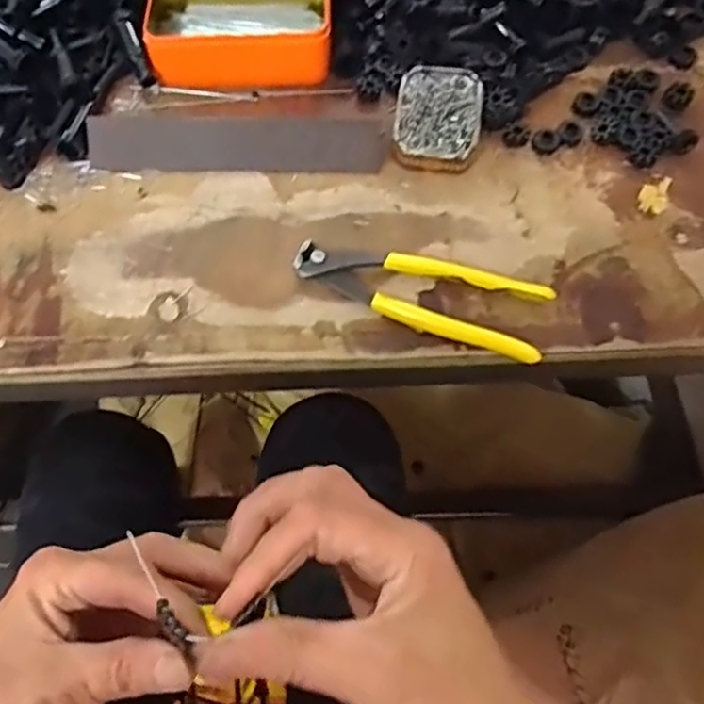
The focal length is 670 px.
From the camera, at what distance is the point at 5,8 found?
0.480 m

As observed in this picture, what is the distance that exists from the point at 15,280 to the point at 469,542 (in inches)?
33.34

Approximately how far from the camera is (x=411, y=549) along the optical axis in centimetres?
25.9

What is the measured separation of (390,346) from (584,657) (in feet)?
1.480

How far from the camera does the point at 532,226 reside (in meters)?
0.475

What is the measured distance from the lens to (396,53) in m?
0.523

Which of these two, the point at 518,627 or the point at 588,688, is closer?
the point at 588,688

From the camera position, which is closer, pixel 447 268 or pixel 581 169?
pixel 447 268

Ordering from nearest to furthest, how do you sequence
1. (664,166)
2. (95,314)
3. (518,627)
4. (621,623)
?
(95,314) < (664,166) < (621,623) < (518,627)

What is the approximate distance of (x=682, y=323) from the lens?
1.462ft

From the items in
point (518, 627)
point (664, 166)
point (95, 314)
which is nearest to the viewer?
point (95, 314)

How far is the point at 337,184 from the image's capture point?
487mm

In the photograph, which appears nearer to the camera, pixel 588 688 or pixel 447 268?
pixel 447 268

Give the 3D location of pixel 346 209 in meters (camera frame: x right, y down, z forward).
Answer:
(-0.004, -0.104, 0.482)

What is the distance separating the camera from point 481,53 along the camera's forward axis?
0.508 meters

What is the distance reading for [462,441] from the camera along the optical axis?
1125 mm

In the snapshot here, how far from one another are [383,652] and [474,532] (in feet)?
2.998

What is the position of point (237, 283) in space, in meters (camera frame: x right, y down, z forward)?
(-0.078, -0.048, 0.453)

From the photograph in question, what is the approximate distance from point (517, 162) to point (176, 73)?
275mm

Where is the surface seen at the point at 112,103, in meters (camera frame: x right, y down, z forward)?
(-0.192, -0.200, 0.512)

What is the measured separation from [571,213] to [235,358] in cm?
25.6

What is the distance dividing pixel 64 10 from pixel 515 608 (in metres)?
0.796

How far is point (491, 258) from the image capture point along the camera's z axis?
46.5 centimetres
